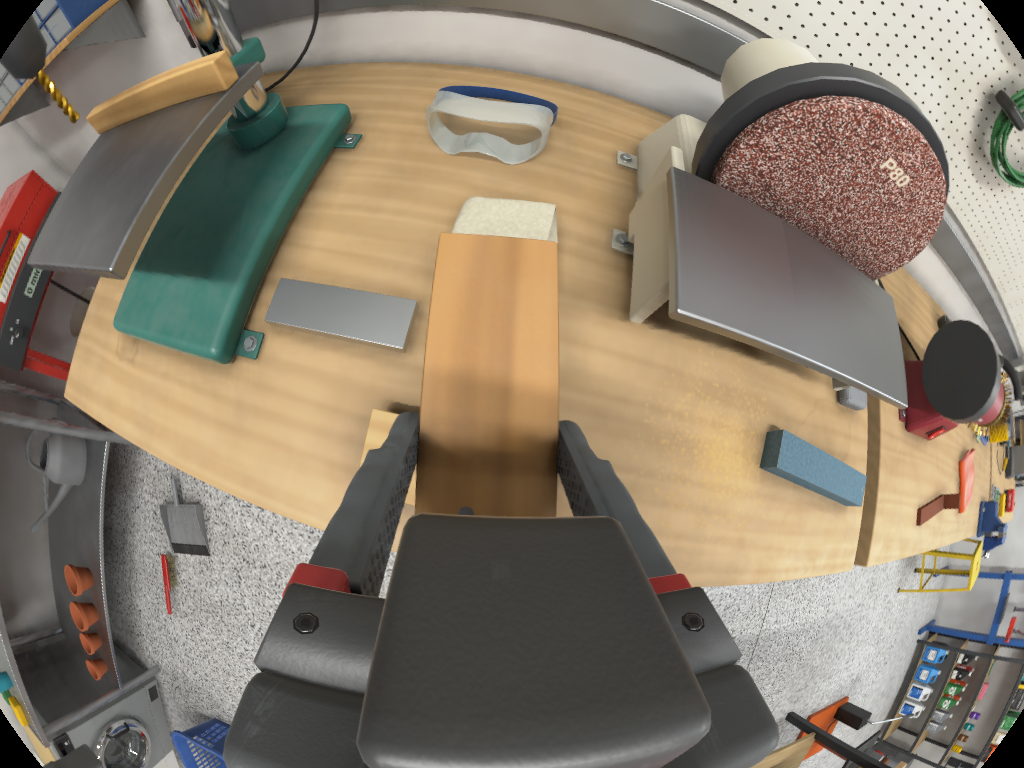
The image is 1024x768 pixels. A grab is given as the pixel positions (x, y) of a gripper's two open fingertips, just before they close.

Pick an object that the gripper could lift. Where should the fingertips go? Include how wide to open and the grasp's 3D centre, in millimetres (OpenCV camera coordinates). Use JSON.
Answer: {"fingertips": [[817, 505], [828, 449]], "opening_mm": 79, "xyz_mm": [417, 125, 353]}

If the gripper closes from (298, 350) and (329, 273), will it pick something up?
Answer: Yes

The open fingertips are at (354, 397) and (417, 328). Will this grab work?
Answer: No

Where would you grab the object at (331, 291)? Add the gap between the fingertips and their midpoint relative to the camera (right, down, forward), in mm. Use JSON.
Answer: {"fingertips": [[327, 348], [350, 283]], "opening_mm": 72, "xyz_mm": [-173, -69, 334]}

